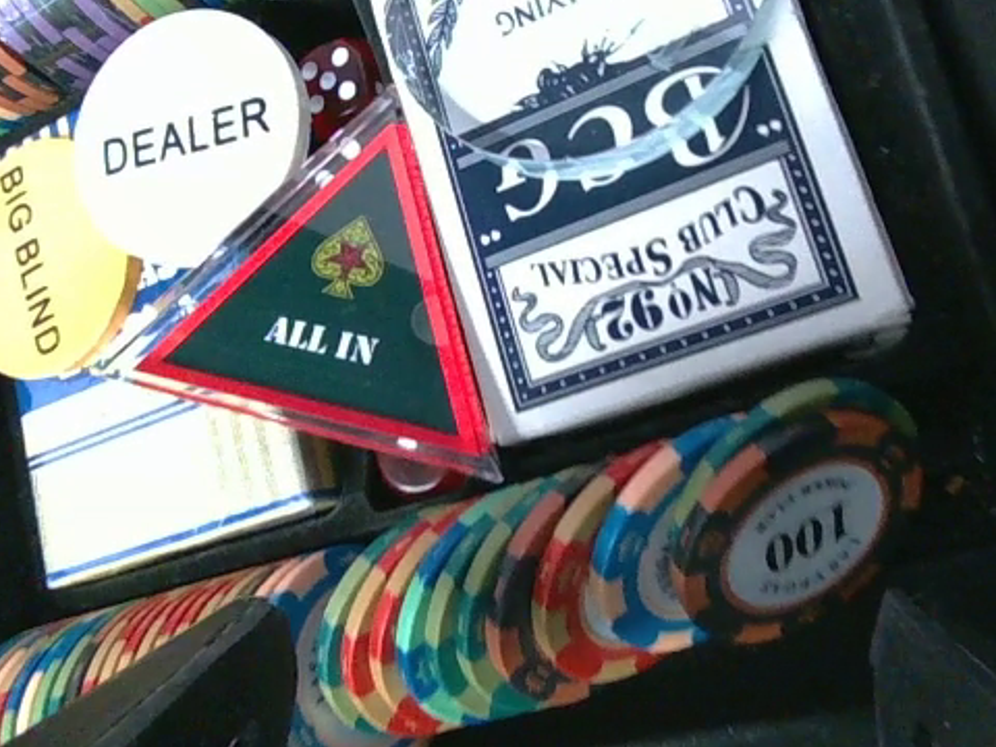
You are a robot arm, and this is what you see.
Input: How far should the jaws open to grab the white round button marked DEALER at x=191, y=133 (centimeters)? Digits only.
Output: 4.7
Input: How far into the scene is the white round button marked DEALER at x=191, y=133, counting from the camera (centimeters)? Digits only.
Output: 14.4
